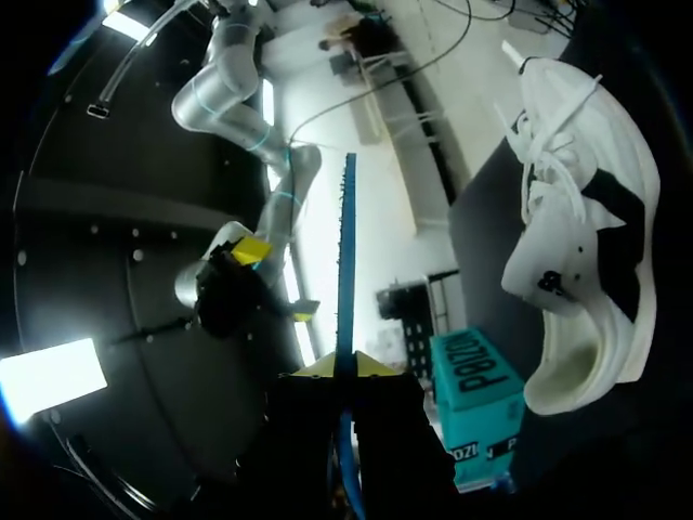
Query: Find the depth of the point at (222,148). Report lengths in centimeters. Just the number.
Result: 304.2
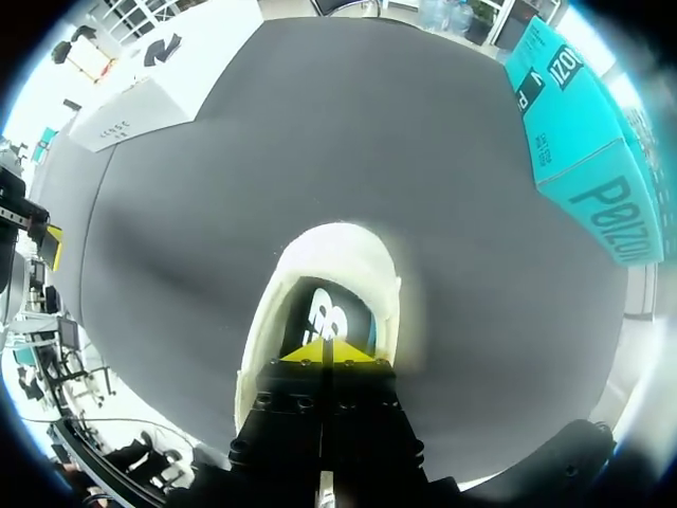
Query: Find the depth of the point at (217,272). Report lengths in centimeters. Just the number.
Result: 19.4
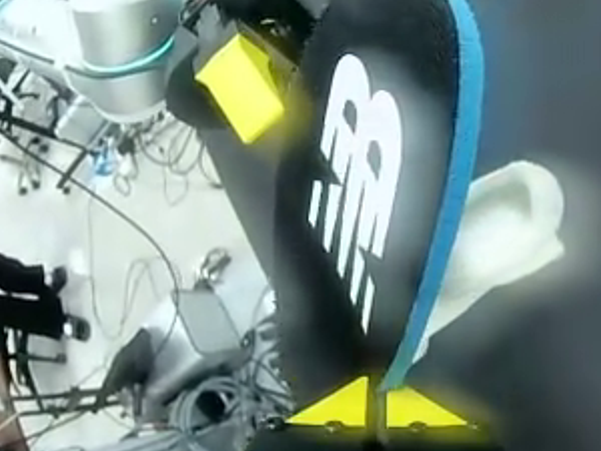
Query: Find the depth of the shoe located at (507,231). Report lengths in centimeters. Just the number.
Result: 29.2
